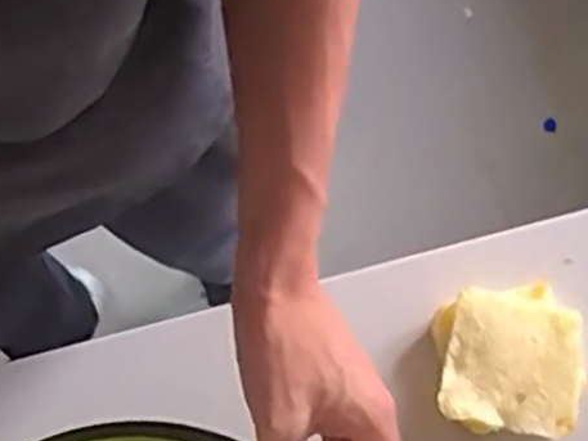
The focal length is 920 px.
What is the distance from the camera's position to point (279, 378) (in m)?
0.45

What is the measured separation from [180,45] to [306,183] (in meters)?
0.11

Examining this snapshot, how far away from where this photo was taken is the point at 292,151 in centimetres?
44.1

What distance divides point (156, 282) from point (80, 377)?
85.2 centimetres

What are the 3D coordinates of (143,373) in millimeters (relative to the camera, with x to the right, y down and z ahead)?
(-113, 117, 708)

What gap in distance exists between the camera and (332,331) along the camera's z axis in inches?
18.30

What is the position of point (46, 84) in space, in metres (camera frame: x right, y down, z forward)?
(-0.092, -0.051, 0.358)

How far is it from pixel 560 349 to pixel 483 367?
2.15 inches

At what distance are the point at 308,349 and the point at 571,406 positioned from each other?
23.5 cm

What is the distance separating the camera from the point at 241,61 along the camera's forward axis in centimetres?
45.3

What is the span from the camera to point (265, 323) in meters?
0.45

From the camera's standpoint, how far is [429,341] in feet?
2.08

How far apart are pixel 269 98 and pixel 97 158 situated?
0.12 m

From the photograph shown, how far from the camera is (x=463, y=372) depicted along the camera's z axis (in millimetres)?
608

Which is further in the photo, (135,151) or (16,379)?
(16,379)

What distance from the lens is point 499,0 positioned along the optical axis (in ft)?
5.08

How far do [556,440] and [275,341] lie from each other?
0.25m

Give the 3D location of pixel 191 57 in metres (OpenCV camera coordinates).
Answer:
(-0.054, -0.087, 0.500)

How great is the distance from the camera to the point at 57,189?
52.4 centimetres
